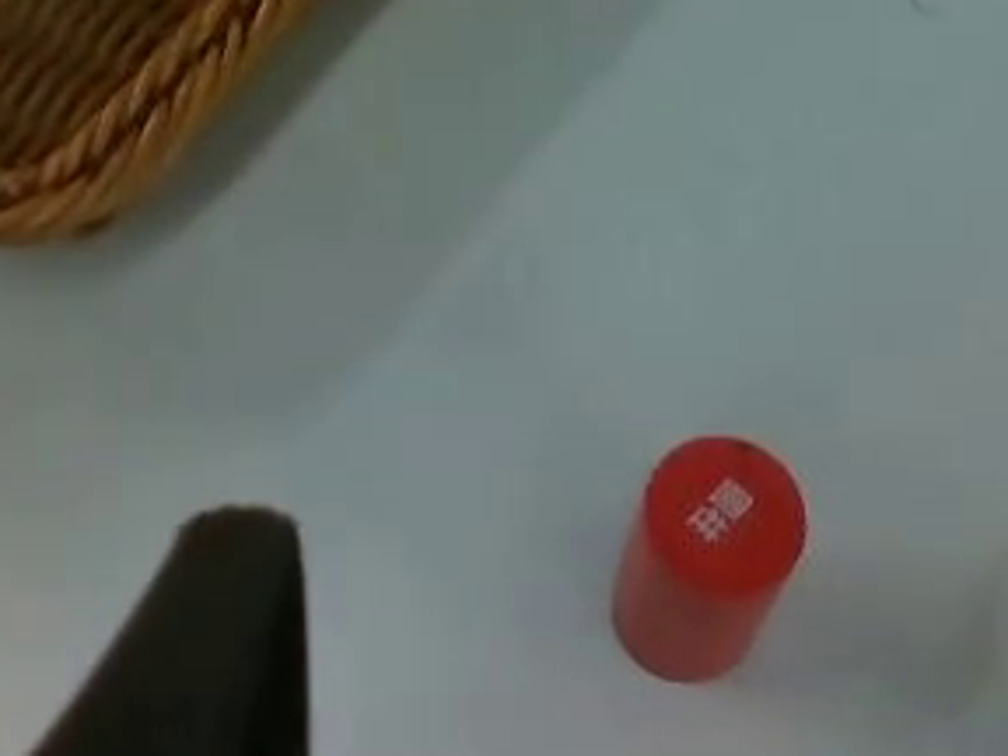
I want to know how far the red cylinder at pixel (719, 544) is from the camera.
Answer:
Roughly 36.9 centimeters.
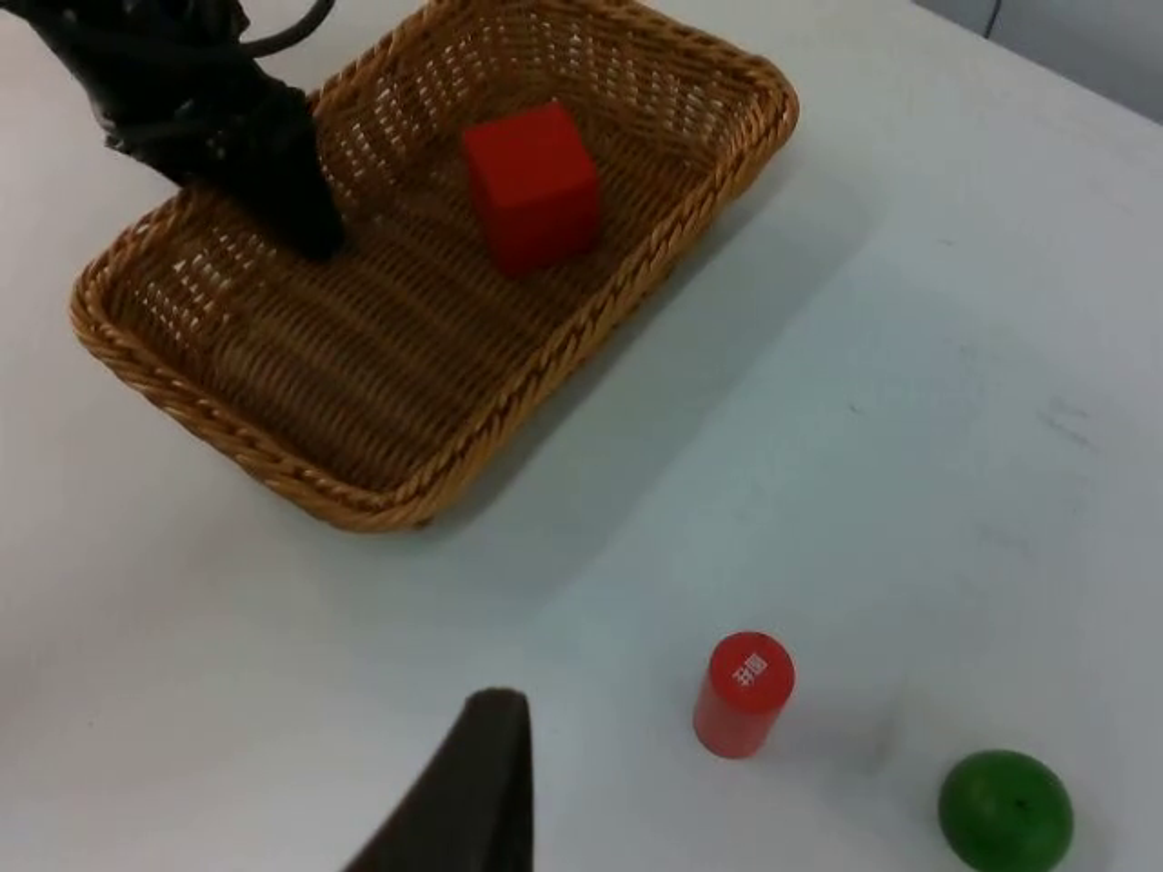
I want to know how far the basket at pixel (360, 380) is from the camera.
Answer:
Roughly 48.7 centimeters.
